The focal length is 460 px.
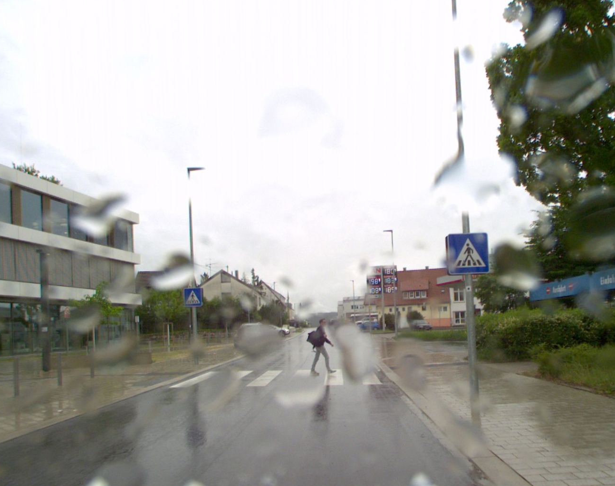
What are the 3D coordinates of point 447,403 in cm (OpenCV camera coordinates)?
(259, 289, 794)

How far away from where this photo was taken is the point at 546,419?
608 cm

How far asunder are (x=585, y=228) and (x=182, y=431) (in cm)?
2868

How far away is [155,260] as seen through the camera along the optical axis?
61.3 ft

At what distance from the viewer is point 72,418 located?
777cm

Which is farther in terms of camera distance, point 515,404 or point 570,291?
point 570,291

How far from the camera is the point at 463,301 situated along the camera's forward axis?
71757 mm

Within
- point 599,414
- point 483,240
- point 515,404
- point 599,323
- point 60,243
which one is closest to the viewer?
point 599,414

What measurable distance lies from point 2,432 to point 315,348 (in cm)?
867

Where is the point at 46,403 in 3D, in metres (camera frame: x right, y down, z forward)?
(-5.42, 3.34, 9.51)

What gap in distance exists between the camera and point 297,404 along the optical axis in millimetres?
8340

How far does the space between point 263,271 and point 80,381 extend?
822cm

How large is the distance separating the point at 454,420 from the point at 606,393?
3325 millimetres

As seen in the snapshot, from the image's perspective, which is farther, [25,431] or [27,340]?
[27,340]

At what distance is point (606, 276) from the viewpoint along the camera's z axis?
23.2 metres

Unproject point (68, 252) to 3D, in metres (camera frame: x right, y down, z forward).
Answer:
(-20.34, 1.15, 41.21)

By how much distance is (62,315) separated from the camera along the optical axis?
19549 mm

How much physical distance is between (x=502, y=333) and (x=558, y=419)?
9.38 m

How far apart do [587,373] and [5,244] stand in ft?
127

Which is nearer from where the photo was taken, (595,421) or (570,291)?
(595,421)

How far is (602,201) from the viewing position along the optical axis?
1124 centimetres

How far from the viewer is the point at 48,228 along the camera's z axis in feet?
131

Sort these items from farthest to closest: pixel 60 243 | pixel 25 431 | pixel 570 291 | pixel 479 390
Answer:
pixel 60 243, pixel 570 291, pixel 479 390, pixel 25 431
